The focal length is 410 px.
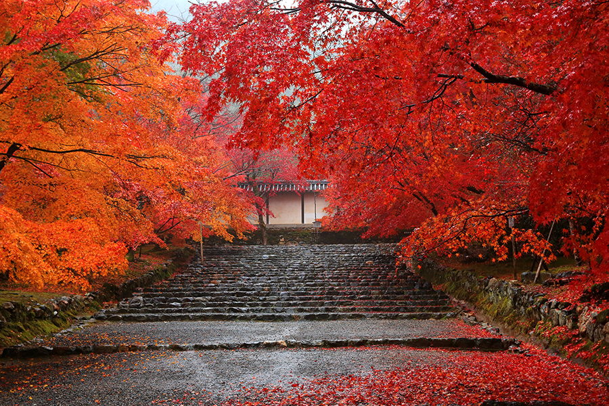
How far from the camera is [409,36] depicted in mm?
4711

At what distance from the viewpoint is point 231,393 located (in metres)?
5.45

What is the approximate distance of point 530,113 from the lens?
253 inches

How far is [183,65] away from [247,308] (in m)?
8.87

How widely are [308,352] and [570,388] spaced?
14.5 feet

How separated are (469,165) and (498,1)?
5.84 m

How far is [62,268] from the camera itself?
866cm

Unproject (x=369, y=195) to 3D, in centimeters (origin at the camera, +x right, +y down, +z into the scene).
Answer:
(212, -23, 1345)

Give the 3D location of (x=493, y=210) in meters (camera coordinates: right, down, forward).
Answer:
(3.20, 0.13, 6.93)

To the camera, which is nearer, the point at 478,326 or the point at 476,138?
the point at 476,138

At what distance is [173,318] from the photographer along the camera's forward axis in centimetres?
1255

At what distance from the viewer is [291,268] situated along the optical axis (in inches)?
719

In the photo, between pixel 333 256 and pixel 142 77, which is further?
pixel 333 256

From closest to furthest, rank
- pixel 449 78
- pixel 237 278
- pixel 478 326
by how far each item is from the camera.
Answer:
pixel 449 78
pixel 478 326
pixel 237 278

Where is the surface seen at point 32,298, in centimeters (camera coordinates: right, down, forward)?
(-672, 237, 1015)

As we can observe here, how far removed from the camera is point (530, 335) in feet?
27.3

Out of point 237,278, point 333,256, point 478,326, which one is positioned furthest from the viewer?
point 333,256

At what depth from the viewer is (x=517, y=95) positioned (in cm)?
766

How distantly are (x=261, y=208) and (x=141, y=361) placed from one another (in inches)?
723

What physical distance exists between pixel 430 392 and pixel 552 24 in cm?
423

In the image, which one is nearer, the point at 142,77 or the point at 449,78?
the point at 449,78

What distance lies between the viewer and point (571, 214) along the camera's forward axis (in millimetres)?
6582

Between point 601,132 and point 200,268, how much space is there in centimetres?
1744
